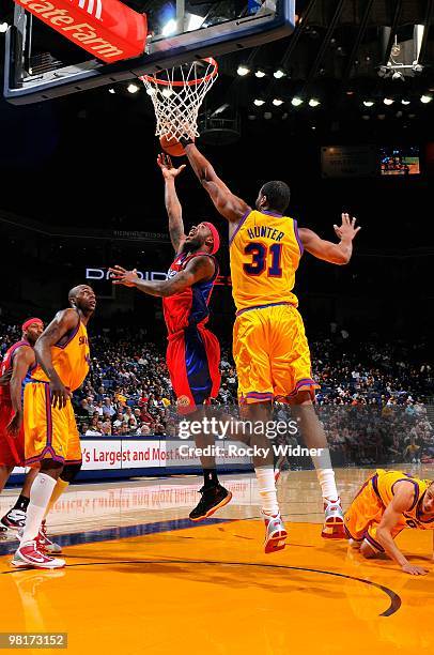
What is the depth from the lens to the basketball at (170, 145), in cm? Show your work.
Edges: (160, 146), (183, 146)
Physical span across the view ≈ 19.6 cm
Span in pixels = 183 − 160 = 23 px
Focal length ≈ 740 px
Distance from the camera = focal length × physical span ÷ span in pixels = 740 × 19.6 ÷ 23 = 630.6 cm
